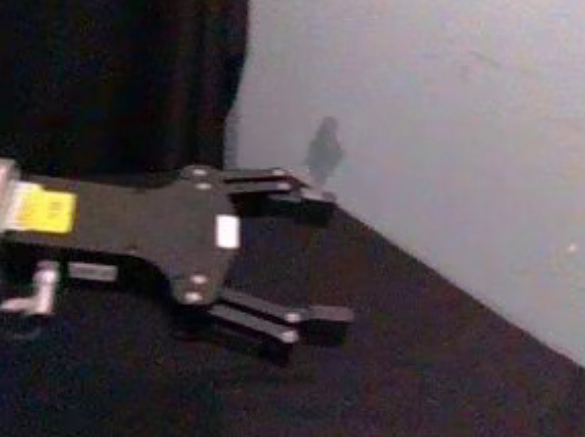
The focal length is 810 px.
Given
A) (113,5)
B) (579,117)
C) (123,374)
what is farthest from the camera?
(113,5)

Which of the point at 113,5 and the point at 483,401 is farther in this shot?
the point at 113,5

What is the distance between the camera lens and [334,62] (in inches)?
31.83

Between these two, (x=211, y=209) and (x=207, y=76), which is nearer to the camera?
(x=211, y=209)

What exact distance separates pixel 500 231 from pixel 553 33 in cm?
15.7

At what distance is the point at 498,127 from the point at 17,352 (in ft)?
1.239

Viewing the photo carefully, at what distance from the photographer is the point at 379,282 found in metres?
0.650

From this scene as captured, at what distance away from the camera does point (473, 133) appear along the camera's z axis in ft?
2.093

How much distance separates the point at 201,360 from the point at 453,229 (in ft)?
0.849

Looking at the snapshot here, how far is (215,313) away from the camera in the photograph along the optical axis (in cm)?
33.2

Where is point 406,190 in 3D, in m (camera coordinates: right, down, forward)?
(0.103, -0.025, 0.723)

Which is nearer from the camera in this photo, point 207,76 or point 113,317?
point 113,317

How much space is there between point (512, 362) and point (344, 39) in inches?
15.04

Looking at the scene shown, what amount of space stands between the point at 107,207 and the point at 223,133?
2.250ft

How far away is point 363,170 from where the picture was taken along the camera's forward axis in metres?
0.782

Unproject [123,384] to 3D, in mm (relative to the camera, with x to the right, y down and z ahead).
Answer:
(-100, 100, 487)

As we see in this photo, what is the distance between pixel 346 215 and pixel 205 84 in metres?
0.302

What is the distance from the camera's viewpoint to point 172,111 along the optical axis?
980 millimetres

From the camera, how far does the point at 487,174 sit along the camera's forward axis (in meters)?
0.627

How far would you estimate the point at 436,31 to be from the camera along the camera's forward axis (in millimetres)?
665

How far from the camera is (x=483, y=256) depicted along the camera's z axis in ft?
2.102

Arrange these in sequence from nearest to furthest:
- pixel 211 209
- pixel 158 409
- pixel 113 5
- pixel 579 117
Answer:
pixel 211 209, pixel 158 409, pixel 579 117, pixel 113 5

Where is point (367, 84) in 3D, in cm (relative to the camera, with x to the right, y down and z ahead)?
(7.2, -12.8, 76.4)
